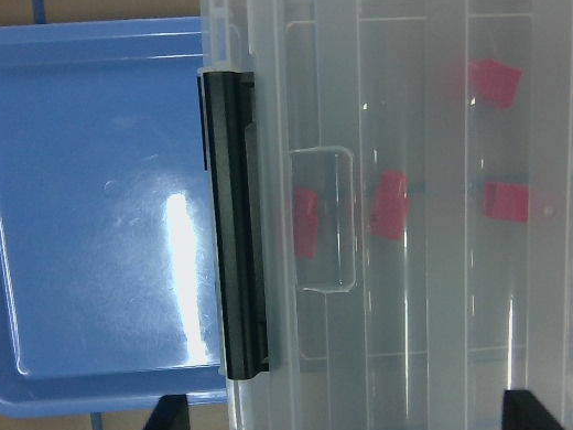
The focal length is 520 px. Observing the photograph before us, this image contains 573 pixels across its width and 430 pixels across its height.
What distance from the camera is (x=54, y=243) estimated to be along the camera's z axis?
46.9 cm

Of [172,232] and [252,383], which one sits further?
[172,232]

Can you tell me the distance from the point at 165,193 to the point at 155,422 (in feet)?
1.148

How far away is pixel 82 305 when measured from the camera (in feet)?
1.571

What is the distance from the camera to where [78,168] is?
0.457m

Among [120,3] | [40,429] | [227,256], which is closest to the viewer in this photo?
[227,256]

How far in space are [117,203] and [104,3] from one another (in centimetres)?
16.7

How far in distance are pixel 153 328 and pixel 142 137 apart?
0.572ft

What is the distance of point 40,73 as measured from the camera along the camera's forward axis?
442mm

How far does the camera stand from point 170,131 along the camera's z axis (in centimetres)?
45.1

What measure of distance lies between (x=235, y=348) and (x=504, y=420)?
0.171 meters

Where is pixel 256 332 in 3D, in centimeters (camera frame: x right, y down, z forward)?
(-1.7, 6.6, 28.9)

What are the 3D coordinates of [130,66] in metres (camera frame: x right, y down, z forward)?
(-0.131, -0.125, 0.441)

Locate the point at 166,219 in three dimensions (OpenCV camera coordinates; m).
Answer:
(-0.106, 0.004, 0.465)

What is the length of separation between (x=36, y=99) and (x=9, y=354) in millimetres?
232

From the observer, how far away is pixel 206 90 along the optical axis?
27.1cm

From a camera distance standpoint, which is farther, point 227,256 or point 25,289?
point 25,289

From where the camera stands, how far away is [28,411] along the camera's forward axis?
464 mm

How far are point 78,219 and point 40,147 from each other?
70 mm

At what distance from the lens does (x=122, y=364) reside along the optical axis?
48.6 cm

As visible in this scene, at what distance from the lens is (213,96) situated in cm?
27.0

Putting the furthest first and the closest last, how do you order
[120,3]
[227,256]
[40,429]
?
[40,429] > [120,3] > [227,256]

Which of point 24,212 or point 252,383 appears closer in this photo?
point 252,383
